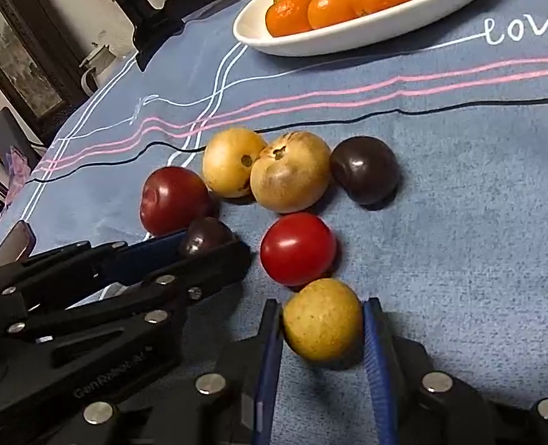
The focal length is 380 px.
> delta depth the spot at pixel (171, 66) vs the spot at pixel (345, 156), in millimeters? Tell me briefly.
282 mm behind.
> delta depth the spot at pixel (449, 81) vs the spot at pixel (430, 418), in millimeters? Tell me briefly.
113 mm behind.
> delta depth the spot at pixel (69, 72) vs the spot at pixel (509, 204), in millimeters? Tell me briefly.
1230 mm behind.
